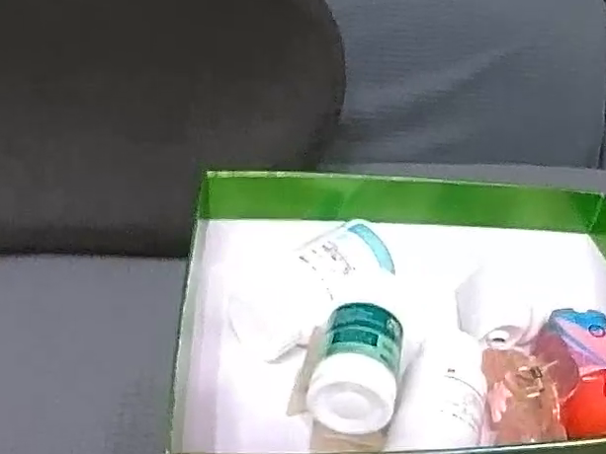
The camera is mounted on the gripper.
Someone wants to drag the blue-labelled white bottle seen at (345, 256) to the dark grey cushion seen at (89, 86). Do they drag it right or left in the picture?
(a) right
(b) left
(b)
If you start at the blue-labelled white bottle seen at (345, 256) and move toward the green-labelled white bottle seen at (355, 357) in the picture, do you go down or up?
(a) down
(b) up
(a)
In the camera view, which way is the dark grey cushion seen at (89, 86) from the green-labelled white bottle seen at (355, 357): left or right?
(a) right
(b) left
(b)
